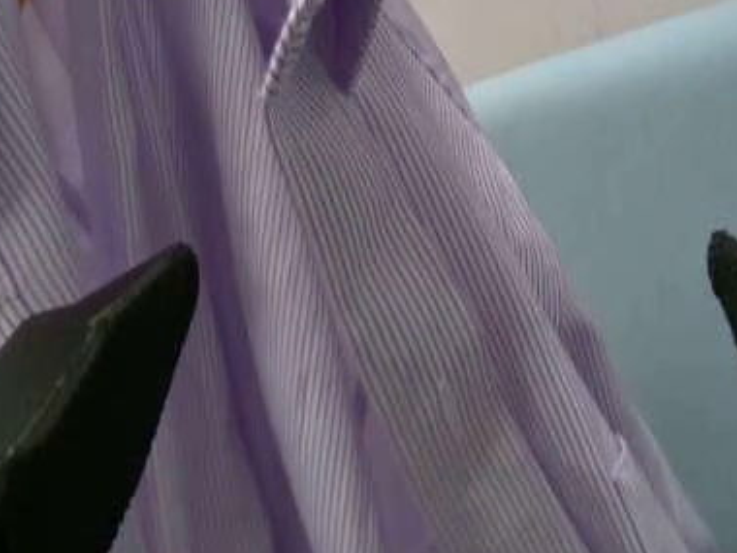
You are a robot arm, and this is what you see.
Compared with the spot at pixel (512, 24), is the spot at pixel (718, 154) farther from the camera? Answer yes or no. no
Find the depth of the spot at pixel (503, 107). [millimeters] Depth: 630 mm.
Range to the spot at pixel (640, 224) (millimeters)? Looks like 568 mm.
How much farther into the scene does the spot at pixel (520, 6) lie than the spot at pixel (718, 373) (millimeters)? It's 111 mm deeper.
what is distance of the spot at pixel (555, 144) to the camera
[millimeters] 602 mm or so.
how far away is the spot at pixel (520, 6) from the spot at pixel (718, 373)
[millimeters] Around 339 mm.
